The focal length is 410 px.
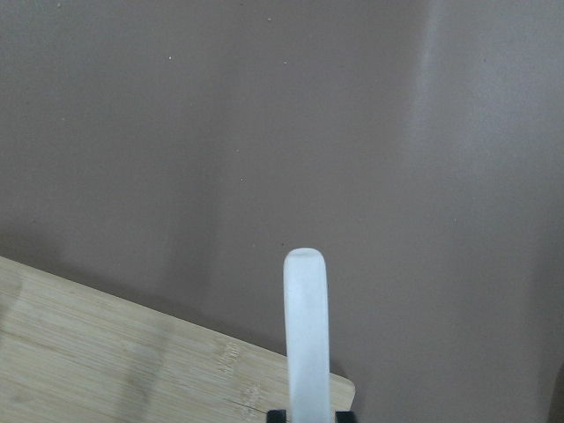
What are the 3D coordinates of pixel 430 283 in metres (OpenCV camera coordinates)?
(0.106, 0.050, 0.293)

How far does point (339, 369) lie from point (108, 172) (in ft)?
0.673

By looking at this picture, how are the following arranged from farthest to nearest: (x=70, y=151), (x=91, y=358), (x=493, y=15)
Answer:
(x=493, y=15), (x=70, y=151), (x=91, y=358)

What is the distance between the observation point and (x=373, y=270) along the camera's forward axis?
0.289 meters

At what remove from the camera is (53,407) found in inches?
9.43

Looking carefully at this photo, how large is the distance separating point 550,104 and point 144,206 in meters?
0.318

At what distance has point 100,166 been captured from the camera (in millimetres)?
276

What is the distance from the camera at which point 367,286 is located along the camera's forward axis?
0.287 meters

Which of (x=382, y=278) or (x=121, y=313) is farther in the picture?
(x=382, y=278)

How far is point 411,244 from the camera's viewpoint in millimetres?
294

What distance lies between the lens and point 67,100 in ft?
0.916

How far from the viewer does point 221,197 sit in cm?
28.3

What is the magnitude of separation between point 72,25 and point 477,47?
0.301 metres

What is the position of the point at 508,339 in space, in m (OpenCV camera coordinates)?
(0.162, 0.091, 0.294)

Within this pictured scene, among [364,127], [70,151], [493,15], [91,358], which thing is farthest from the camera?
[493,15]

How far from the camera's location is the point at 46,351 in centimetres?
24.3

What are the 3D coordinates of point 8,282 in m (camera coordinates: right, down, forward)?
(-0.165, 0.041, 0.246)

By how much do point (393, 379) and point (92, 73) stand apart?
29.6 cm

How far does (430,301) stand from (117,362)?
0.692 feet

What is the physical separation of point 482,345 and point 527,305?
0.046 meters

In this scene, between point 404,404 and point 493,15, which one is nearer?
point 404,404

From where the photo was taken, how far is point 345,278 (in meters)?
0.286

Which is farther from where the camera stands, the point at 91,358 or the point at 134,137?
the point at 134,137
